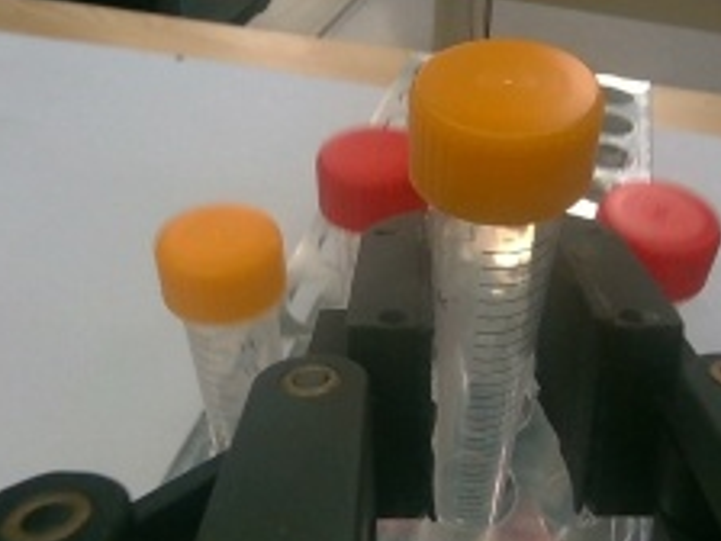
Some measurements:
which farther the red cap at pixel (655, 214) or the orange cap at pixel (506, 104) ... the red cap
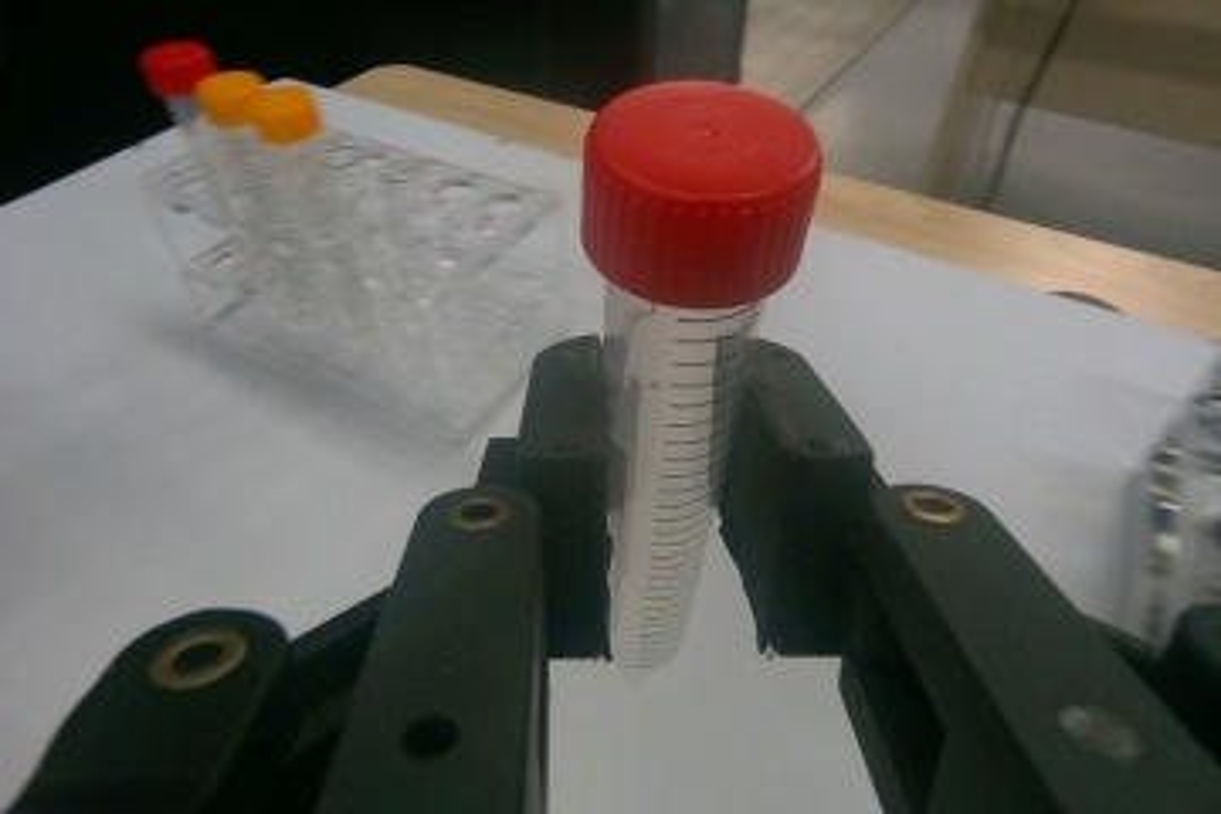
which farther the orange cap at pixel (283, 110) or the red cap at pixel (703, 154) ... the orange cap
